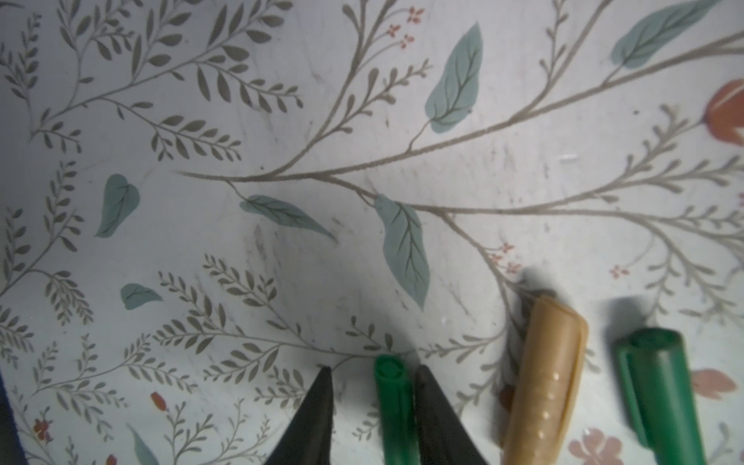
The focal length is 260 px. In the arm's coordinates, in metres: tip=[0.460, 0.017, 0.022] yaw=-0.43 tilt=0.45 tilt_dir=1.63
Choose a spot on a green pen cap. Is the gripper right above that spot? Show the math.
Green pen cap: at (652, 360)
Spot straight below the gripper: (370, 382)
Gap right in the image ~ 0.083 m
Gap up in the image ~ 0.018 m
Image right, in the arm's axes = (cos(yaw), sin(yaw)) = (cos(-0.43), sin(-0.43)) = (0.909, -0.417)
Image up, in the arm's axes = (-sin(yaw), cos(yaw)) = (0.417, 0.909)
Move = gap right * image right + gap up * image up = 0.083 * (0.909, -0.417) + 0.018 * (0.417, 0.909) = (0.083, -0.018) m
Goal = tip + move = (0.460, 0.017) + (0.083, -0.018) = (0.543, -0.001) m
Distance to move = sqrt(0.083**2 + (-0.018)**2) = 0.085 m
Lined up (within 0.02 m)? 0.085 >= 0.02, so no
